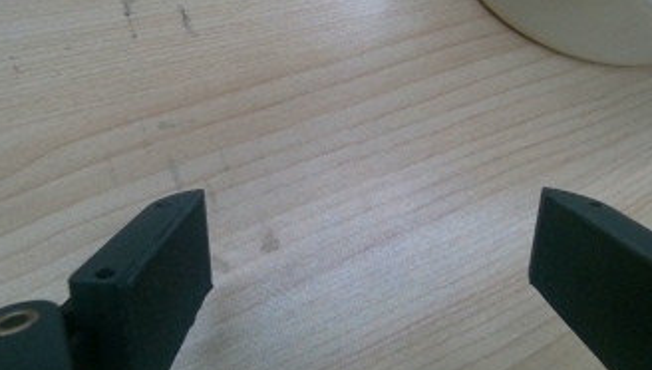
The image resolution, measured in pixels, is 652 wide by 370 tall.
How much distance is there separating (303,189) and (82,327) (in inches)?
3.59

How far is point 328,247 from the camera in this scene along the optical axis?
14.0 cm

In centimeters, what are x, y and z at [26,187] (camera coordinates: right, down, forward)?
(-9.7, 0.1, 13.9)

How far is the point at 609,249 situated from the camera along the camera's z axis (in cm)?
7.6

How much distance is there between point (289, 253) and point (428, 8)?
0.428 feet

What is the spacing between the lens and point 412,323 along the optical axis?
5.18 inches

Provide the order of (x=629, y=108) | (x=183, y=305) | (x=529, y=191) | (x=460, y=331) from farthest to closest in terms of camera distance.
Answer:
1. (x=629, y=108)
2. (x=529, y=191)
3. (x=460, y=331)
4. (x=183, y=305)

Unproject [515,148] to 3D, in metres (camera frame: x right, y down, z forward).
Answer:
(0.073, -0.014, 0.165)

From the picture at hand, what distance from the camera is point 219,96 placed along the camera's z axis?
0.532 feet

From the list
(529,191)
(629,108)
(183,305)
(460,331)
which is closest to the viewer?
(183,305)

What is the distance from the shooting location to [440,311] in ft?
0.440

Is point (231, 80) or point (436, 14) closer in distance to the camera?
point (231, 80)

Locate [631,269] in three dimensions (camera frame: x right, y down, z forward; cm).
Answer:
(5.1, 1.4, 7.1)

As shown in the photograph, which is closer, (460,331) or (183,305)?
(183,305)

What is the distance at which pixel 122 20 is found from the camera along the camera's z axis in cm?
17.4

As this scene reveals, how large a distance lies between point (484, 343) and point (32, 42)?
194mm

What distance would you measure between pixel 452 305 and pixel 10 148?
0.508 ft

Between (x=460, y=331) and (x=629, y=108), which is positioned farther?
(x=629, y=108)

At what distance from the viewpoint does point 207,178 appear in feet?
0.482

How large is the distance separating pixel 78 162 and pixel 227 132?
5.0cm

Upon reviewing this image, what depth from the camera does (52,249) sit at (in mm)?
131

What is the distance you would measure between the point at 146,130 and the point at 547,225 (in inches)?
5.11

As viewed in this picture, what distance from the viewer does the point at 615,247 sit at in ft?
0.243
